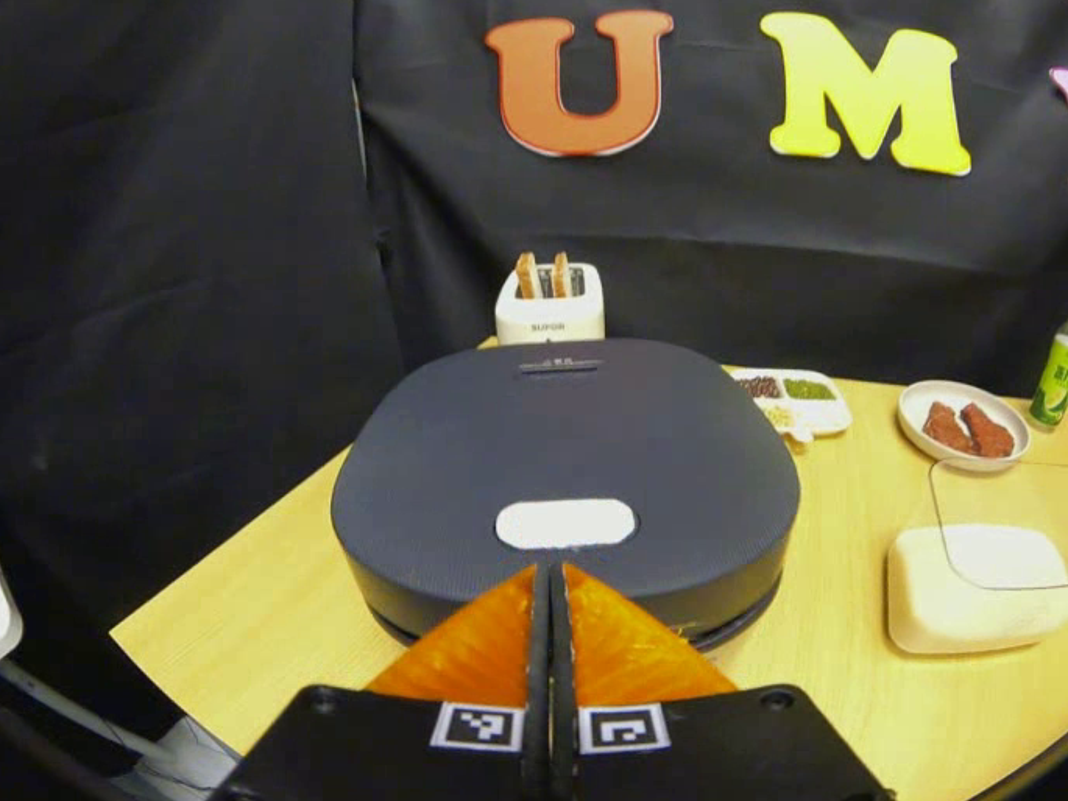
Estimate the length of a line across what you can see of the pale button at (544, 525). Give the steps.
Physical size ~ 5.2 cm
Edge pixels: (494, 528), (635, 522)
Apparent size = sqrt((635 - 494)**2 + (528 - 522)**2) = 141 px
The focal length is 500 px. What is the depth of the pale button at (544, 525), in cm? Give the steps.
Depth = focal length * physical size / apparent size = 500 * 5.2 / 141 = 18.4 cm
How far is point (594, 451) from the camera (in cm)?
21.3
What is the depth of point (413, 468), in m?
0.203
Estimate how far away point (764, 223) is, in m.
0.688
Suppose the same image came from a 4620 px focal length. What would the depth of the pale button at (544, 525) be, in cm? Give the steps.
Depth = focal length * physical size / apparent size = 4620 * 5.2 / 141 = 170.4 cm
